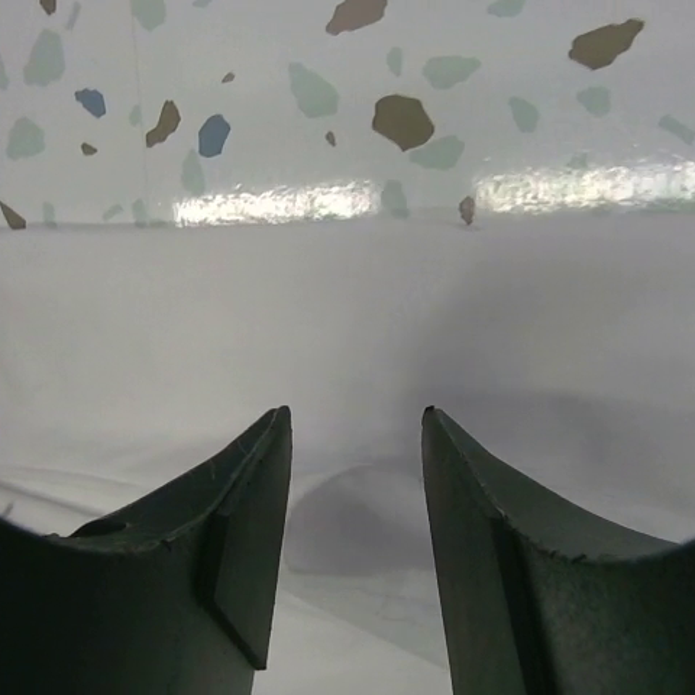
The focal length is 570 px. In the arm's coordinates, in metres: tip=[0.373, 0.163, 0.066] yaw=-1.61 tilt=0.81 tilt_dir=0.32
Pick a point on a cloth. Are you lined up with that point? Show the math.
Cloth: at (320, 304)
Spot straight below the gripper: (408, 390)
Offset right in the image ≈ -0.033 m
Offset up in the image ≈ 0.029 m
Image right, in the arm's axes = (cos(yaw), sin(yaw)) = (cos(-1.61), sin(-1.61)) = (-0.039, -0.999)
Image up, in the arm's axes = (-sin(yaw), cos(yaw)) = (0.999, -0.039)
Move = offset right * image right + offset up * image up = -0.033 * (-0.039, -0.999) + 0.029 * (0.999, -0.039) = (0.030, 0.032) m
Target = tip + move = (0.373, 0.163) + (0.030, 0.032) = (0.403, 0.195) m
Distance to move = sqrt(0.030^2 + 0.032^2) = 0.044 m
Lined up (within 0.02 m)? 0.044 >= 0.02, so no
